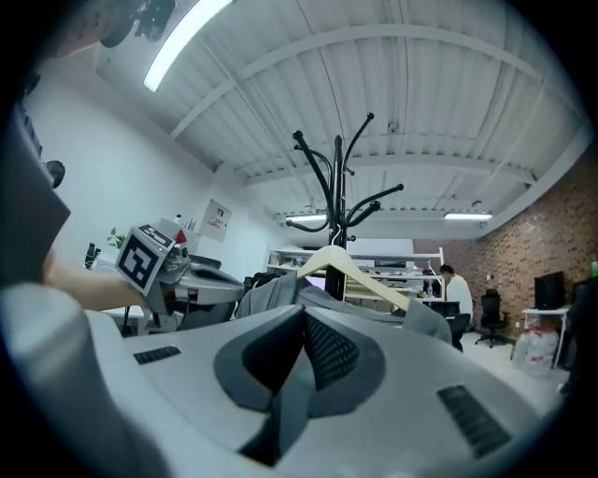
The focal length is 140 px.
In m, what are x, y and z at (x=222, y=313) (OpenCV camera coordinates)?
(-0.382, 0.366, 0.583)

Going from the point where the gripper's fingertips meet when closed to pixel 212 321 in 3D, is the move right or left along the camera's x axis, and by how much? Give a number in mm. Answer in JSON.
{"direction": "left", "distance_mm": 422}

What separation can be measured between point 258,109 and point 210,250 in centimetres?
198.6

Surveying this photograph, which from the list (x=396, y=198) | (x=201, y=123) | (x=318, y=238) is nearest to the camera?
(x=201, y=123)

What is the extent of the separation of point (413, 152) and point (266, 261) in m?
3.43

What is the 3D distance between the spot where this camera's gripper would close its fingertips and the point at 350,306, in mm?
183

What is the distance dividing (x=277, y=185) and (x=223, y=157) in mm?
1069

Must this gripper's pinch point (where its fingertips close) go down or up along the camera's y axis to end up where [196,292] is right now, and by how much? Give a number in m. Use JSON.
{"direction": "down", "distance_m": 0.024}

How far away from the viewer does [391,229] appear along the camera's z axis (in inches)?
117.11

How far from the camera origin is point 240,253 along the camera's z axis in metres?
2.50

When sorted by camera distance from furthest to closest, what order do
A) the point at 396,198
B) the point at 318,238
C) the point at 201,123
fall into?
the point at 318,238 > the point at 396,198 > the point at 201,123

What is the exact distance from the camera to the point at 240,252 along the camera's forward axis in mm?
2496

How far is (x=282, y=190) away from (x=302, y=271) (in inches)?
104.31

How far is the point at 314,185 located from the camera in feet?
7.98

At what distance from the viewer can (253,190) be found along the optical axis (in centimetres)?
276.0

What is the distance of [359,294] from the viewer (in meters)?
2.42

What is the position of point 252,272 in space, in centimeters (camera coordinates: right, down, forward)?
(-104.0, 73.1, 285.8)

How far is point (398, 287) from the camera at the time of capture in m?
2.23

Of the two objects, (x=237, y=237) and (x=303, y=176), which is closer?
(x=303, y=176)

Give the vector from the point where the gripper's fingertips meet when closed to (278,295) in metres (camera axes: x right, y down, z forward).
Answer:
(-0.043, 0.074, 0.187)

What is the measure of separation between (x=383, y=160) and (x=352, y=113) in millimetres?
720

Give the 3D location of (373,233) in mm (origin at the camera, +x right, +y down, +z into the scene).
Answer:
(1698, -94, 3134)

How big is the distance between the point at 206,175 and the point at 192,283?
2518mm

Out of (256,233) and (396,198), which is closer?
(396,198)

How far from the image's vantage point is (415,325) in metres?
0.15

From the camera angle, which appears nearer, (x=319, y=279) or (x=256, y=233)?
(x=319, y=279)

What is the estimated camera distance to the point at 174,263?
166mm
